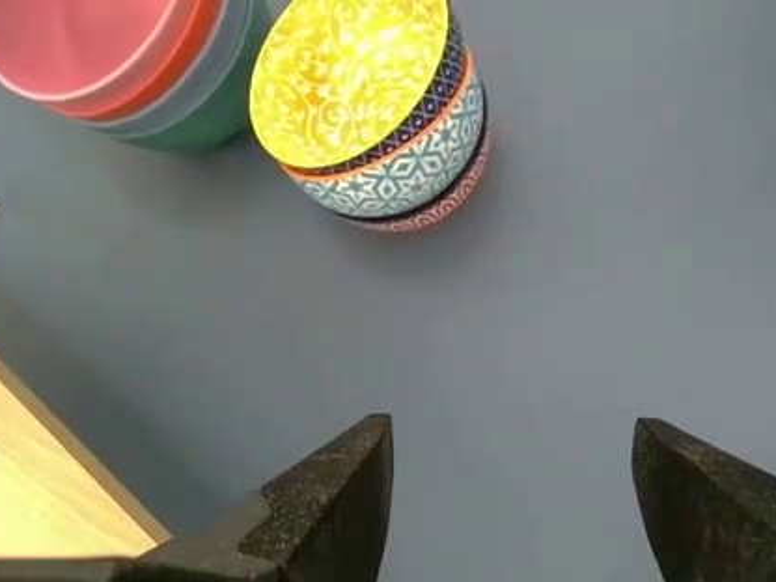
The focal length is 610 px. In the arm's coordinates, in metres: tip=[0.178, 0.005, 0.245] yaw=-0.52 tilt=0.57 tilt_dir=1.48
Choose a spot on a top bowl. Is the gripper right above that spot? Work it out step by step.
Top bowl: at (351, 53)
Where the gripper would land: (592, 437)
Offset right in the picture ≈ -0.104 m
Offset up in the picture ≈ 0.186 m
Picture right, in the arm's axes = (cos(yaw), sin(yaw)) = (cos(-0.52), sin(-0.52)) = (0.868, -0.497)
Picture up, in the arm's axes = (-sin(yaw), cos(yaw)) = (0.497, 0.868)
Move = offset right · picture right + offset up · picture up = -0.104 · (0.868, -0.497) + 0.186 · (0.497, 0.868) = (0.002, 0.213) m
Goal = tip + move = (0.178, 0.005) + (0.002, 0.213) = (0.180, 0.218) m
Length of the move = √(0.002² + 0.213²) = 0.213 m
Lined up (within 0.02 m)? 0.213 ≥ 0.02, so no
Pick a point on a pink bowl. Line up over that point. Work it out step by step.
Pink bowl: at (69, 49)
Where the gripper would land: (592, 437)
Offset right in the picture ≈ -0.307 m
Offset up in the picture ≈ 0.237 m
Picture right, in the arm's axes = (cos(yaw), sin(yaw)) = (cos(-0.52), sin(-0.52)) = (0.868, -0.497)
Picture up, in the arm's axes = (-sin(yaw), cos(yaw)) = (0.497, 0.868)
Move = offset right · picture right + offset up · picture up = -0.307 · (0.868, -0.497) + 0.237 · (0.497, 0.868) = (-0.149, 0.358) m
Goal = tip + move = (0.178, 0.005) + (-0.149, 0.358) = (0.029, 0.363) m
Length of the move = √((-0.149)² + 0.358²) = 0.388 m
Lined up to begin with (within 0.02 m)? 0.388 ≥ 0.02, so no
